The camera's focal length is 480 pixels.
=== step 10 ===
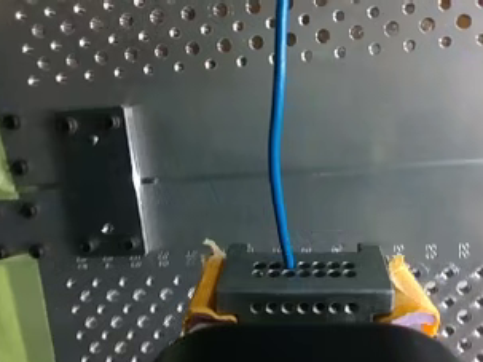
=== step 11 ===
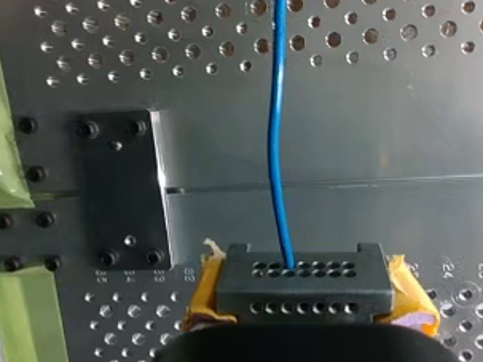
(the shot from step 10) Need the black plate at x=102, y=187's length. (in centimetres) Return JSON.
{"value_cm": 9.7}
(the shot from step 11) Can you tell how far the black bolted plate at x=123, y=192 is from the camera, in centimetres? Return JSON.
{"value_cm": 29.6}
